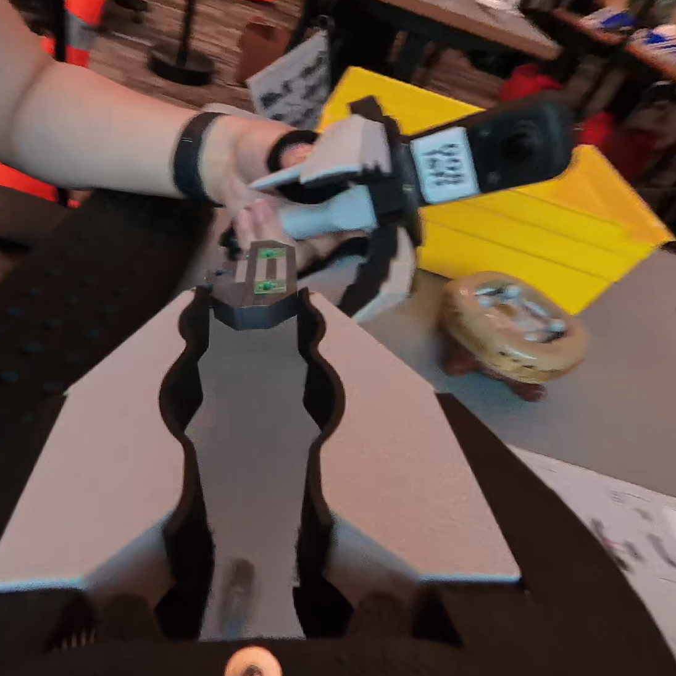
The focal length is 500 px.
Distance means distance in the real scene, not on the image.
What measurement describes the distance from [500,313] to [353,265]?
0.174 metres

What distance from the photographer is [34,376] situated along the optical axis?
0.231 m

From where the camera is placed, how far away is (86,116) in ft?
1.117

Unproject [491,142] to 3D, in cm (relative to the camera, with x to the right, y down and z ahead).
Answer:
(8.1, -10.7, 28.7)

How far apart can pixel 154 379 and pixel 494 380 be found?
13.53 inches

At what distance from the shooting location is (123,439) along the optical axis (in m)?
0.079

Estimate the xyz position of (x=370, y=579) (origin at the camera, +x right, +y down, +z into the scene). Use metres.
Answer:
(0.004, 0.033, 0.070)

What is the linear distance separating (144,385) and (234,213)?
245 millimetres

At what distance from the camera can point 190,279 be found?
36.0cm

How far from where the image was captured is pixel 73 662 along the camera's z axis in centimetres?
4.8

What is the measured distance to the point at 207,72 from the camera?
2.584 m

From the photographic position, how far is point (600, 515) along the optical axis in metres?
0.336

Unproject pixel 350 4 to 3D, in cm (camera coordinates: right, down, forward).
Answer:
(3.0, -107.5, 161.4)

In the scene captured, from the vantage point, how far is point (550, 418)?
1.283ft

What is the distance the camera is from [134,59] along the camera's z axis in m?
2.582
